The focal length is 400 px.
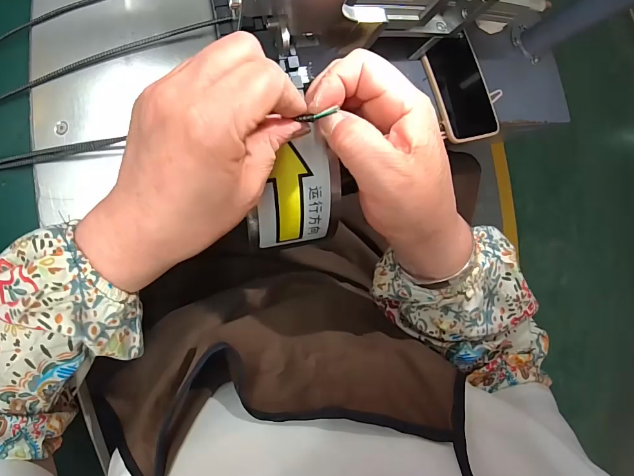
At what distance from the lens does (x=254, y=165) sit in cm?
18.4

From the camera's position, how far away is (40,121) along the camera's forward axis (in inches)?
8.93

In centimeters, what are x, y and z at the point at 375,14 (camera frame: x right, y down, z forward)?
(4.6, -15.3, 24.3)

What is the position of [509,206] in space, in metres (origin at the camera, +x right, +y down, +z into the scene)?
(0.688, -0.107, 1.290)

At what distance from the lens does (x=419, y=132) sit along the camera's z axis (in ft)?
0.606

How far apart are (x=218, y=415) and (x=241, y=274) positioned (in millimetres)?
305

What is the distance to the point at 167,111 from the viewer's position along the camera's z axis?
0.478 feet

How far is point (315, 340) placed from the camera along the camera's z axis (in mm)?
259

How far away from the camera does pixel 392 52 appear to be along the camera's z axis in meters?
0.429

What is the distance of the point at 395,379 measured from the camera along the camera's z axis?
0.727 feet

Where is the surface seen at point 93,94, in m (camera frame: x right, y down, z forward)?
(-0.155, -0.103, 0.235)

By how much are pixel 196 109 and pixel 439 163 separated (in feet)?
0.389

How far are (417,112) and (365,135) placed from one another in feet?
0.108

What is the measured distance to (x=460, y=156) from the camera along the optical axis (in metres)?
0.617

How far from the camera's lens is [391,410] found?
200 millimetres
